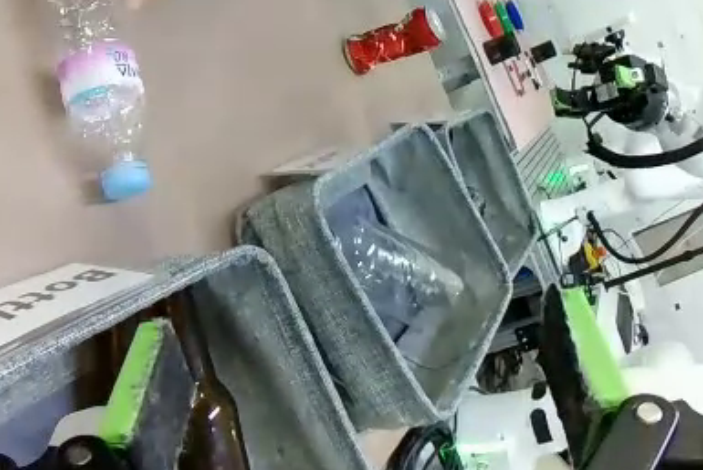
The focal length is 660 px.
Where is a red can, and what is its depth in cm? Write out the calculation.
Pixel: (391, 39)
Opposite edges: (347, 62), (441, 22)
Size in pixels = sqrt((441 - 347)**2 + (62 - 22)**2) = 102 px
Actual size ~ 13.0 cm
Distance = focal length * actual size / size in pixels = 660 * 13.0 / 102 = 84.1 cm
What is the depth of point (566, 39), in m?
3.20
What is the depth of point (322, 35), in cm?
81.0
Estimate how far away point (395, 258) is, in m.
0.74
